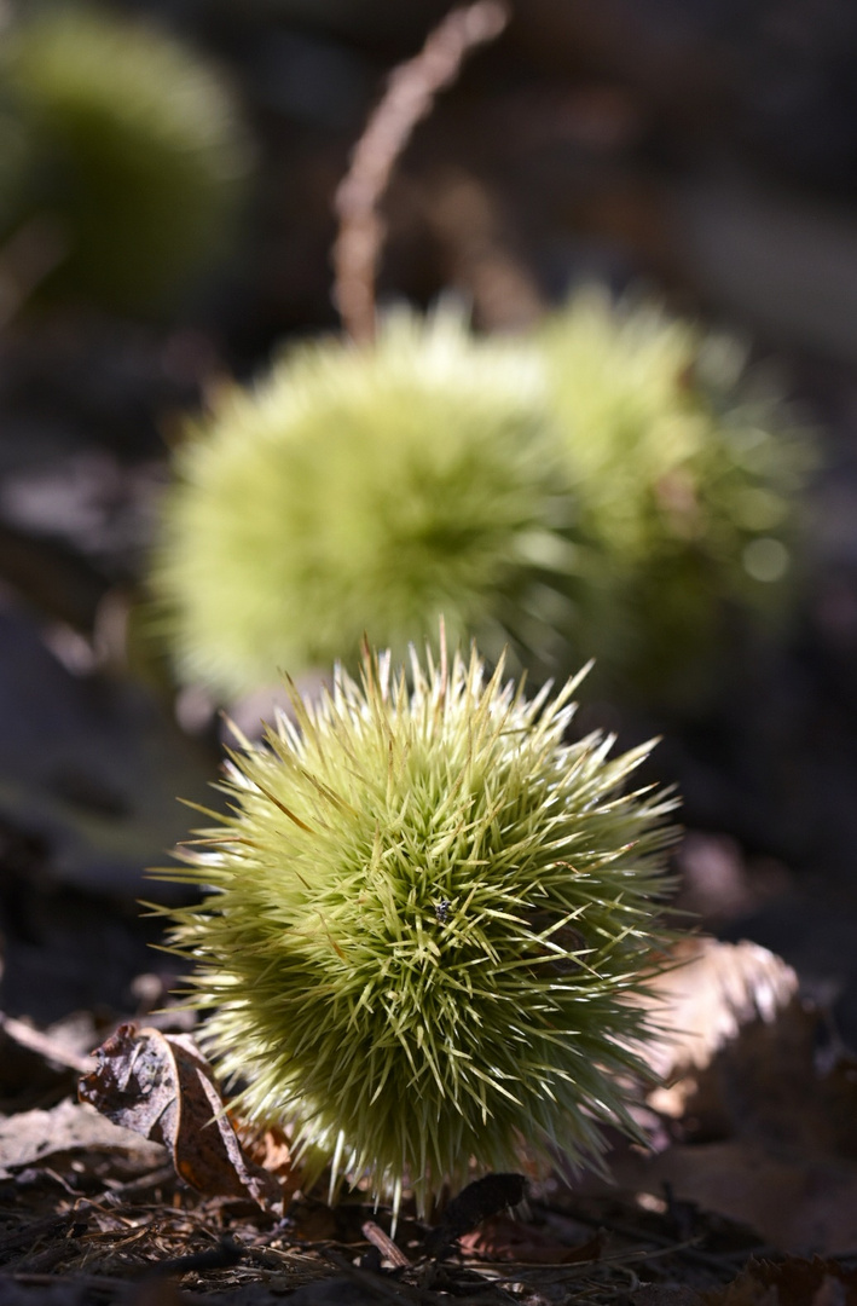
- teleop here, will the green husk at (430, 929) fit between the pads at 4 cm open? (Y/N)
- N
- What depth would a depth sensor at the camera report for the dry fallen leaf at (177, 1111)? In centimeters, please. Tell me briefly.
- 19.2 cm from the camera.
- distance from the green husk at (430, 929) to the dry fallen leaf at (177, 1111)? In centimeters, please. Tell me briefly.
- Estimated: 3.6 cm.
